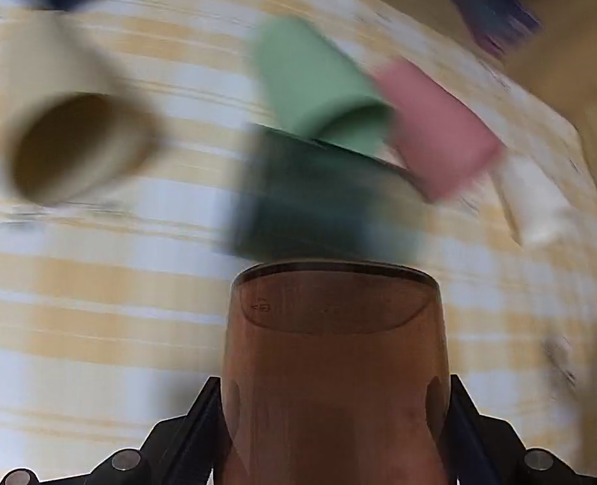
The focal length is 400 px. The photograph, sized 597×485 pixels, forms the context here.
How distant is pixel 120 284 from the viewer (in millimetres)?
185

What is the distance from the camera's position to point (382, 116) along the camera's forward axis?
0.784 feet

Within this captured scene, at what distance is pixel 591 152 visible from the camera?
537 mm

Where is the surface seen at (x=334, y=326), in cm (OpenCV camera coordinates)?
(0.8, 1.8, 8.5)

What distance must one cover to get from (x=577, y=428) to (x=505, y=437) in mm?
320

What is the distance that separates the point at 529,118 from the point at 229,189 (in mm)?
472

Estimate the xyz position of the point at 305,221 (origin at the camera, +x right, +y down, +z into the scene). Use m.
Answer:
(0.003, -0.010, 0.183)

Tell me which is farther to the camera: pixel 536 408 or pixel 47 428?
pixel 536 408

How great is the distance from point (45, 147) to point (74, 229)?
49 mm

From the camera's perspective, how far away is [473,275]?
0.290 m

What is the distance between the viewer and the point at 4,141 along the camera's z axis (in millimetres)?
134

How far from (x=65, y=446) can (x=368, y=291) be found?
0.156 m

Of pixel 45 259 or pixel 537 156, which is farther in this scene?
pixel 537 156

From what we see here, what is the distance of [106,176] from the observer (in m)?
0.199

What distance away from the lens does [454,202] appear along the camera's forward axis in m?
0.317

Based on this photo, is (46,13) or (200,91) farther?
(200,91)

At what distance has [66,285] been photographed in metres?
0.173

